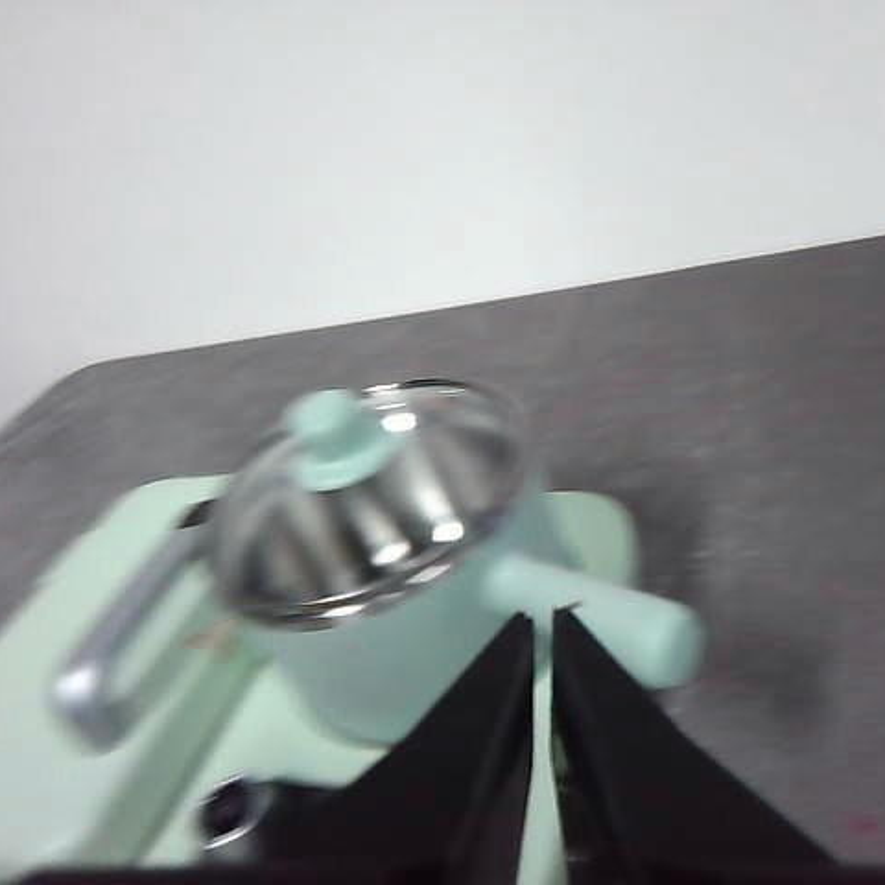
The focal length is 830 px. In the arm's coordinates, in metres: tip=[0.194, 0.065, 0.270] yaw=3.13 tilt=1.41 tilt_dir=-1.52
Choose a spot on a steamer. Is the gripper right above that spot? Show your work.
Steamer: at (397, 646)
Where the gripper would land: below the picture
Offset right in the picture ≈ -0.102 m
Offset up in the picture ≈ 0.148 m
Picture right, in the arm's axes = (cos(yaw), sin(yaw)) = (cos(3.13), sin(3.13)) = (-1.000, 0.012)
Picture up, in the arm's axes = (-sin(yaw), cos(yaw)) = (-0.012, -1.000)
Move = offset right * picture right + offset up * picture up = -0.102 * (-1.000, 0.012) + 0.148 * (-0.012, -1.000) = (0.100, -0.149) m
Goal = tip + move = (0.194, 0.065) + (0.100, -0.149) = (0.294, -0.084) m
Length of the move = sqrt(0.100^2 + (-0.149)^2) = 0.179 m
Lined up (within 0.02 m)? 0.179 >= 0.02, so no
